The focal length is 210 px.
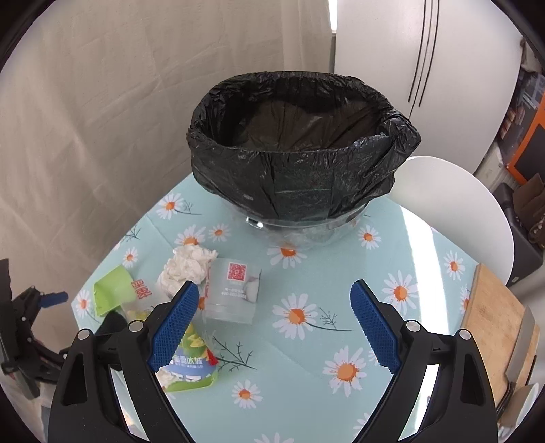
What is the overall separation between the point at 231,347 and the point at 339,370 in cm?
14.4

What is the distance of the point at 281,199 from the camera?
182 mm

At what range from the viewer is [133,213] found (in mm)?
552

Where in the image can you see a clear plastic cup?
(233,290)

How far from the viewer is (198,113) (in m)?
0.205

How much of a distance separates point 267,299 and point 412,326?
225 millimetres

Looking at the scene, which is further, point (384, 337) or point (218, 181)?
point (218, 181)

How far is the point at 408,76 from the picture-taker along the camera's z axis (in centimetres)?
67.8

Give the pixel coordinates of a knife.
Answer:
[521,344]

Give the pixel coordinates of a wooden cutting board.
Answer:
[493,330]

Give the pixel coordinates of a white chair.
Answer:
(453,211)

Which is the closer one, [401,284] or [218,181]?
[218,181]

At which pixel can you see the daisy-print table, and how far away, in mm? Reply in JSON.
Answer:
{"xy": [340, 306], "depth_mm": 258}

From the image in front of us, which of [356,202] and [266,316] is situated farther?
[266,316]

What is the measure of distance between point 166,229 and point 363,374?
39.3 centimetres

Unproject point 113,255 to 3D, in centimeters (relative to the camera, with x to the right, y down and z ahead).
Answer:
(-31.8, 5.8, 33.0)

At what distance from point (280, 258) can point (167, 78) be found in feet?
1.753

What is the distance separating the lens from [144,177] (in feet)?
1.732

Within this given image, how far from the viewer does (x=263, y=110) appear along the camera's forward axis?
0.319 meters

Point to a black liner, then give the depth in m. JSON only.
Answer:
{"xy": [300, 159], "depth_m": 0.142}

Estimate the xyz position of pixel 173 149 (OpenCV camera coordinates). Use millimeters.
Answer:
(-300, -234, 558)

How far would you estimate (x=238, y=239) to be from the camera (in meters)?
0.326

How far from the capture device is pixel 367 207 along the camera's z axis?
0.336 m
